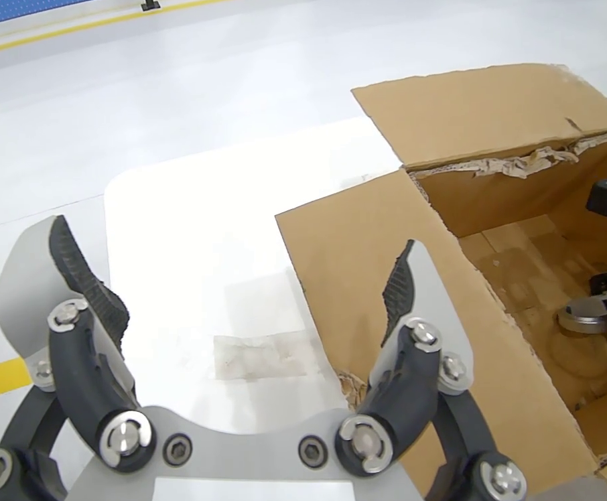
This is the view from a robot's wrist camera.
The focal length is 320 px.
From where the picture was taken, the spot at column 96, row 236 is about 1.07m away.
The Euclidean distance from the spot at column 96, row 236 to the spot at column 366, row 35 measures 2.00m.
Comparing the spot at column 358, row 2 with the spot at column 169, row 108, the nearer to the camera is the spot at column 169, row 108.
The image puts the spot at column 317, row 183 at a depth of 0.49m.
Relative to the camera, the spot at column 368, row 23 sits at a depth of 2.12m.
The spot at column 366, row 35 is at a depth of 2.03m.
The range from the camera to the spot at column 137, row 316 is 0.35m.
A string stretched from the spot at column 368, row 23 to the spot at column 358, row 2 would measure 0.35m.
